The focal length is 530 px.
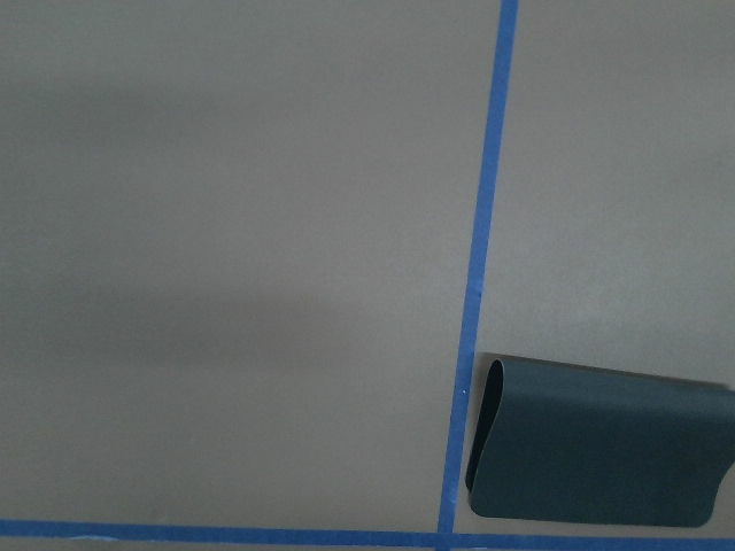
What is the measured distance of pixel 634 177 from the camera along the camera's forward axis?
32.2 cm

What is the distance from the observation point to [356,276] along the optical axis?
12.05 inches

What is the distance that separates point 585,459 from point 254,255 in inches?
9.17

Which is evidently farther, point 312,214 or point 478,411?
point 478,411

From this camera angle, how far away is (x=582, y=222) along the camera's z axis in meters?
0.320

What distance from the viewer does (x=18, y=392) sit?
0.288 metres

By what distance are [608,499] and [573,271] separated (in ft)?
0.481

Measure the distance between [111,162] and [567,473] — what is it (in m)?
0.319

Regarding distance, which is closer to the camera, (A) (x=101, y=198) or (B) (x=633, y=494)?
(A) (x=101, y=198)

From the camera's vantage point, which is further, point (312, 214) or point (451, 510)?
point (451, 510)

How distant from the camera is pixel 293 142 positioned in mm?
294

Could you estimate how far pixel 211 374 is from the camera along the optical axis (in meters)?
0.301

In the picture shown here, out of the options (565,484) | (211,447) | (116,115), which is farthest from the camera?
(565,484)

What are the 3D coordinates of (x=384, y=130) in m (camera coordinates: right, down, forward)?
(0.009, -0.081, 0.300)

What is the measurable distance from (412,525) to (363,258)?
167mm

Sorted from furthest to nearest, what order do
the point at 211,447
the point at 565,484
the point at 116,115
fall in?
1. the point at 565,484
2. the point at 211,447
3. the point at 116,115

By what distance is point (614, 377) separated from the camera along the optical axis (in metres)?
0.323

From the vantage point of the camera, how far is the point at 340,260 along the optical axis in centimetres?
30.4

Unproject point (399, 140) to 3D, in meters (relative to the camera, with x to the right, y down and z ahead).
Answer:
(0.018, -0.076, 0.301)

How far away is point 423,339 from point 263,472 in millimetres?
122

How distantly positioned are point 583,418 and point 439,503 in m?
0.102

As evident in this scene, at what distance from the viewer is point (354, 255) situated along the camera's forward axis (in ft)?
1.000

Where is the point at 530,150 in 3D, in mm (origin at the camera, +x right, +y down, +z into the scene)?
(95, -72, 312)
